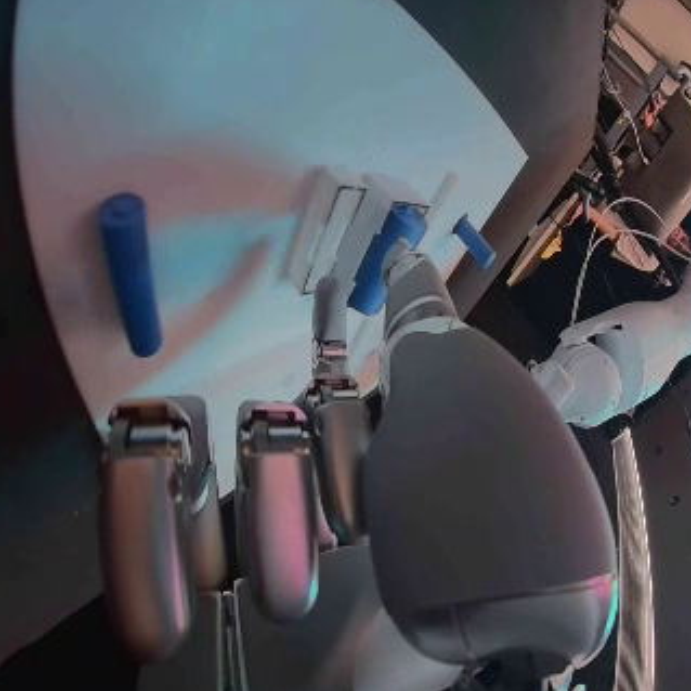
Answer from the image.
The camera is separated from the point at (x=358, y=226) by 14.4 cm.
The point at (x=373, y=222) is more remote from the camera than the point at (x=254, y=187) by 3.8 cm.
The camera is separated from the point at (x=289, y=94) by 8.9 cm.
